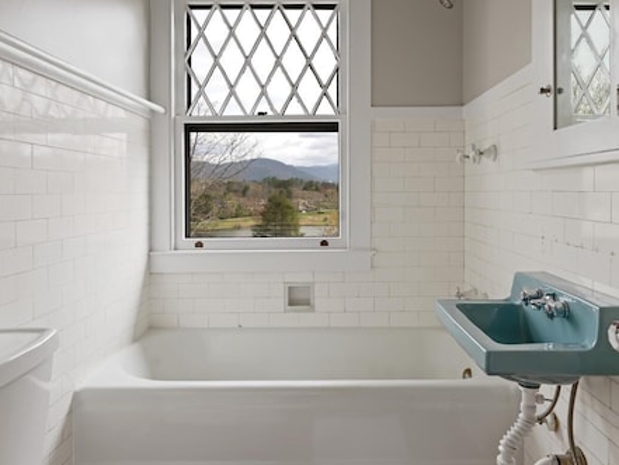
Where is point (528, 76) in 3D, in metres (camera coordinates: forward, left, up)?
(2.40, -0.85, 0.60)

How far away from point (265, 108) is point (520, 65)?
155cm

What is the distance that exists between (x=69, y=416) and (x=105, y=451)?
0.67ft

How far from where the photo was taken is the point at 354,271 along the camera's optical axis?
3.50 meters

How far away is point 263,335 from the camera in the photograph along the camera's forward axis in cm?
344

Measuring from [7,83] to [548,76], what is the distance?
1780mm

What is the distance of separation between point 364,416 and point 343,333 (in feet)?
3.26

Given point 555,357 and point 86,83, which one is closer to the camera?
point 555,357

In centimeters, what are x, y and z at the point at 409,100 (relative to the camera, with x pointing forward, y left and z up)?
(349, -56, 73)

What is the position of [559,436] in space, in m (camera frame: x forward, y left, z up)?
(2.10, -0.86, -0.70)

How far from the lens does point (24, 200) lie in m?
2.15

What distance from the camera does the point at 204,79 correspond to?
362 cm

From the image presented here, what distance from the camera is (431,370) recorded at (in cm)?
334

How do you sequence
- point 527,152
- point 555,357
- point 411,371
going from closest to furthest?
point 555,357
point 527,152
point 411,371

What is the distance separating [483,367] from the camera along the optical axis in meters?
1.53

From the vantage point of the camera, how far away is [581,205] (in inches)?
75.7

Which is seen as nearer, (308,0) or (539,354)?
(539,354)

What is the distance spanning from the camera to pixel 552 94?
6.89ft

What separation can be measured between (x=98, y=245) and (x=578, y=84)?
6.61ft

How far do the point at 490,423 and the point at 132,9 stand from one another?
8.47ft

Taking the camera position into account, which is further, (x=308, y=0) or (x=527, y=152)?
(x=308, y=0)

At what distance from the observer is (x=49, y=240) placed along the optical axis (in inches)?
91.5

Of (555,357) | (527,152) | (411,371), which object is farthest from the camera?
(411,371)
